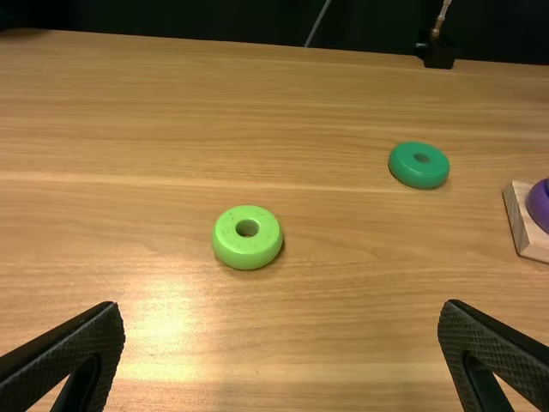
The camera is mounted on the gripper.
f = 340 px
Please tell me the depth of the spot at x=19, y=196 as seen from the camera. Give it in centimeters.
27.6 cm or so.
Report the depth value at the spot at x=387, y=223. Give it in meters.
0.286 m, roughly.
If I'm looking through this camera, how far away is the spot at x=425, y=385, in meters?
Approximately 0.194 m.
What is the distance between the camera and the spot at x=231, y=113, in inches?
Estimated at 15.5 in.
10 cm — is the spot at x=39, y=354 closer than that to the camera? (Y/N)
Y
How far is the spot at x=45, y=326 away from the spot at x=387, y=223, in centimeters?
About 25.6 cm.
